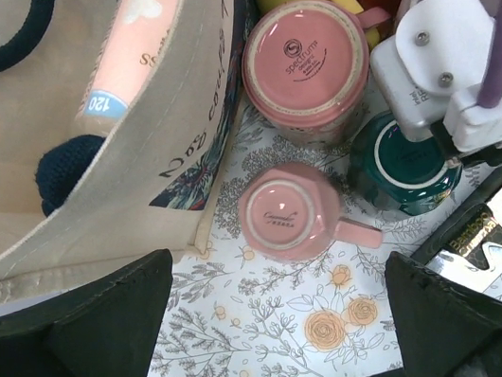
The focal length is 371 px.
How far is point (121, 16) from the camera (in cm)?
24.6
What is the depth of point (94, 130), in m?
0.24
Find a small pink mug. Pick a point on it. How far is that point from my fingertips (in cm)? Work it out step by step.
Where the fingertips would meet: at (276, 257), depth ≈ 14.9 cm
Small pink mug: at (289, 212), depth ≈ 24.9 cm
Forward = object depth - fingertip depth = 24.9 - 14.9 = 10.0 cm
Right of the fingertips ≈ 0.8 cm
Down from the fingertips ≈ -1.7 cm
Distance = √(forward² + right² + down²) = √(10.0² + 0.8² + (-1.7)²) = 10.2 cm
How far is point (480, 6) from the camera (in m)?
0.14
